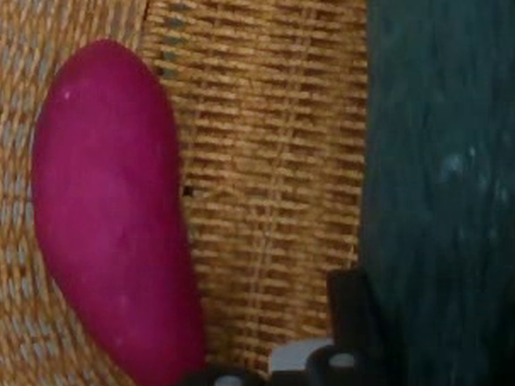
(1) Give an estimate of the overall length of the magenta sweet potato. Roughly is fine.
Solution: about 108 mm
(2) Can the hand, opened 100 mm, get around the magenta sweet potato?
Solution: yes
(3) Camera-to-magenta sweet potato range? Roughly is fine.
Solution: about 313 mm
